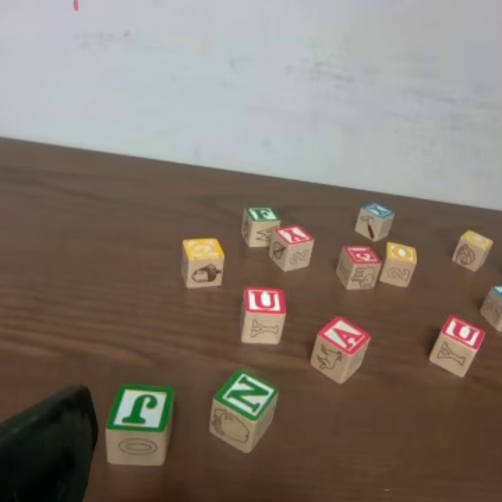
Question: If pixel rows were numbered from the bottom of the photo upward, which of the wooden cube seen at (340,340) or the block seen at (140,420) would sit on a higher-numbered row?
Answer: The wooden cube

Question: In image terms, which way, right or left, should the gripper shift to go from the wooden cube seen at (340,340) over to the block seen at (140,420)?
Answer: Left

Question: If the wooden cube seen at (340,340) and the block seen at (140,420) got mixed up and traded places, where would the wooden cube seen at (340,340) sit relative to the block seen at (140,420) afterward, left or right?
Answer: Left

